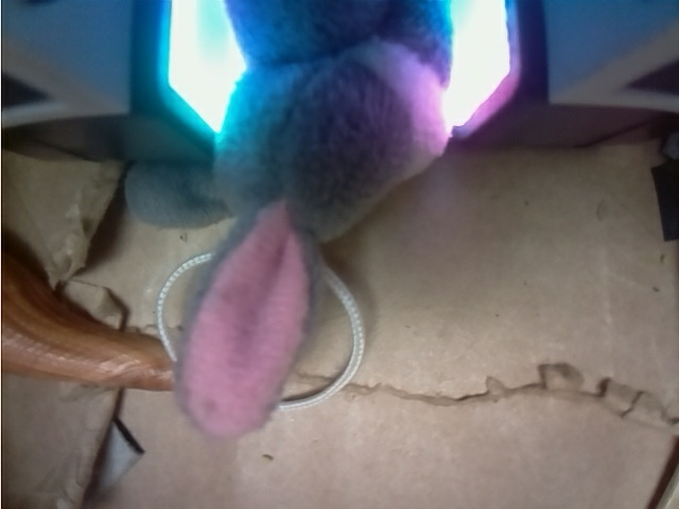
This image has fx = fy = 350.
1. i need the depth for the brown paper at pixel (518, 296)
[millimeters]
67 mm
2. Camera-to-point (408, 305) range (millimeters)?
70 mm
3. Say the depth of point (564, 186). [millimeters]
68 mm
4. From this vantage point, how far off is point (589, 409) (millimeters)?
63 mm
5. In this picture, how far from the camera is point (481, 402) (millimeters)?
66 mm
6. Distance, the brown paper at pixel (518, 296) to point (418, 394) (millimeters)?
27 mm
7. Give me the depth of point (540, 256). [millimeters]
67 mm
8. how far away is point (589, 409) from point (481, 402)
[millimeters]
21 mm
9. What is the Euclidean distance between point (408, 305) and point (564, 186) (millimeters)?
39 mm
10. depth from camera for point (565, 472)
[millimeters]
62 mm
